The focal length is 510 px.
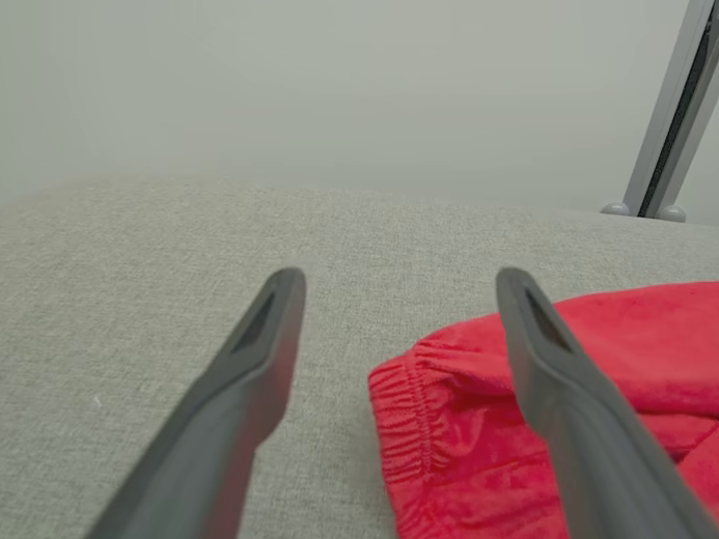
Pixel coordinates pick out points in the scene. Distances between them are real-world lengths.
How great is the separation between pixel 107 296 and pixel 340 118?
0.48m

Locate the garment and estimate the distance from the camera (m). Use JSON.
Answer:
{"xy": [688, 407], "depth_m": 0.218}

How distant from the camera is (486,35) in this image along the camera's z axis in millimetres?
600

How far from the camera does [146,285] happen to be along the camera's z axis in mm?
296

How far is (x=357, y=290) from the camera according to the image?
0.29 metres

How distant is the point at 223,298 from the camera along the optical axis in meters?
0.28

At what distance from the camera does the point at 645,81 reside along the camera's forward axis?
1.943ft

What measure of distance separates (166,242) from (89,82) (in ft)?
1.74

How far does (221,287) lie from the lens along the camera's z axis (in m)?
0.29

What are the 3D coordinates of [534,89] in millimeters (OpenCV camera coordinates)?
(224, -232, 624)

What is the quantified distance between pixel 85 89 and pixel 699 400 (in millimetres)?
814

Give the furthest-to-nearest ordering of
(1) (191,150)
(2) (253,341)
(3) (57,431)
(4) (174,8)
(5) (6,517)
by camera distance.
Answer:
(1) (191,150) > (4) (174,8) > (3) (57,431) > (5) (6,517) > (2) (253,341)

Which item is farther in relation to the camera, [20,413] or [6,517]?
[20,413]

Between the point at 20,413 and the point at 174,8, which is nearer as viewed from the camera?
the point at 20,413

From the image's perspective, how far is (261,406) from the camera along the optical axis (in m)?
0.08

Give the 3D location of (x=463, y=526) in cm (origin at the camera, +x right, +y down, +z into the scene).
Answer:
(3.6, 9.1, 17.9)

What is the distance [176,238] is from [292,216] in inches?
3.07

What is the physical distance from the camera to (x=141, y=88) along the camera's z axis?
72.4cm

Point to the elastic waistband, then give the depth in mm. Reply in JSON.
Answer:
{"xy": [403, 418], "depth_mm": 195}
